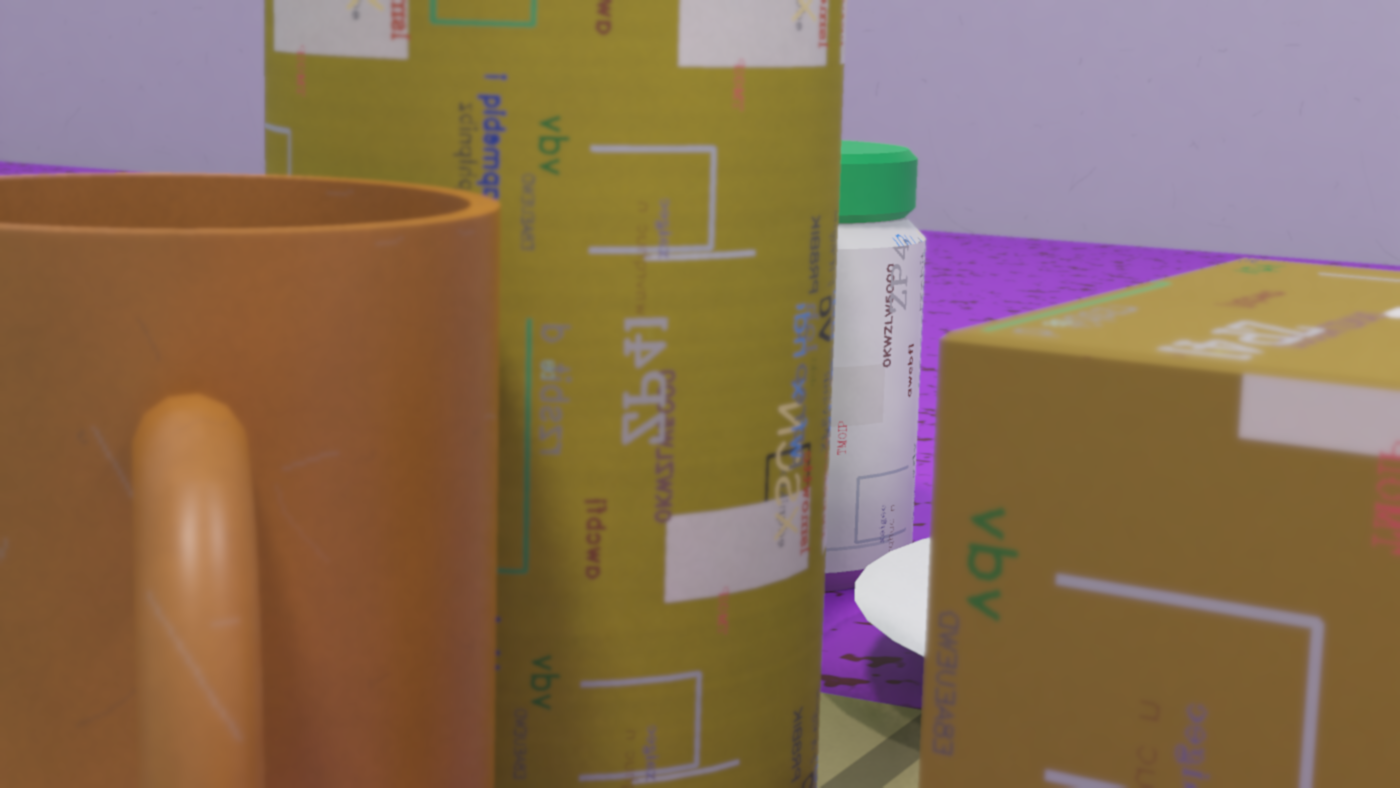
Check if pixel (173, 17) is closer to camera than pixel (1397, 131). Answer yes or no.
no
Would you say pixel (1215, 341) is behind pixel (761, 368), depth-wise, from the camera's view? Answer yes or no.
no
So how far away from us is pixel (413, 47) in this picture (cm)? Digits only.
26.5
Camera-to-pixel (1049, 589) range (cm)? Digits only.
22.1
